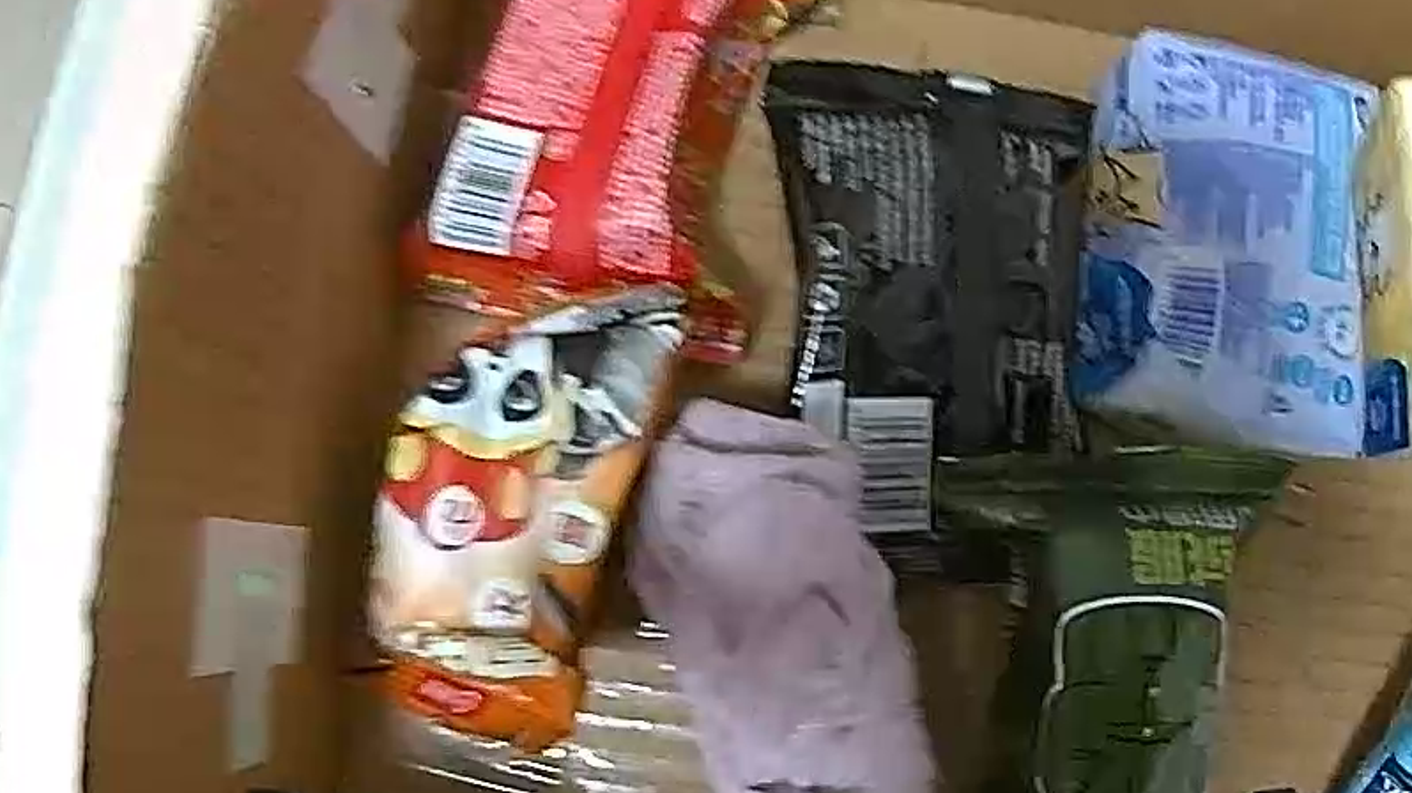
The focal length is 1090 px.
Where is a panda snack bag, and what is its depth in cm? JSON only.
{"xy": [515, 454], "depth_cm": 20.2}
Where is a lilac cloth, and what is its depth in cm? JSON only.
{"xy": [752, 558], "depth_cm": 19.2}
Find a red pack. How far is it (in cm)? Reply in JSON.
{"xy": [625, 62], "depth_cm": 22.0}
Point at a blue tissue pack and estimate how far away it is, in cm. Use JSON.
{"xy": [1223, 326], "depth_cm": 22.0}
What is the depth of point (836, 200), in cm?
22.8
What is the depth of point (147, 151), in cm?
25.8
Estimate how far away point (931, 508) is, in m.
0.233
